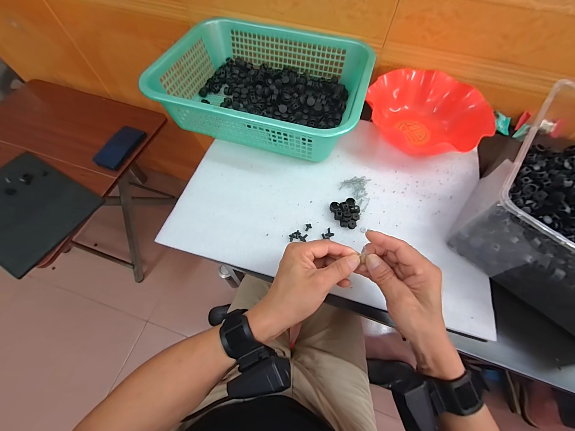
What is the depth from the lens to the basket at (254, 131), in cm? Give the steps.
Edge pixels: (146, 69), (359, 120)
Real size across the view ≈ 44.1 cm
Apparent size = √((359 - 146)² + (120 - 69)²) = 219 px
Focal length ≈ 240 px
Depth = focal length · real size / apparent size = 240 · 44.1 / 219 = 48.3 cm
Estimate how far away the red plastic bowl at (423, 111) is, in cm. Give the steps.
Edge pixels: (371, 112), (493, 111)
Real size across the view ≈ 24.5 cm
Apparent size = √((493 - 371)² + (112 - 111)²) = 122 px
Depth = focal length · real size / apparent size = 240 · 24.5 / 122 = 48.2 cm
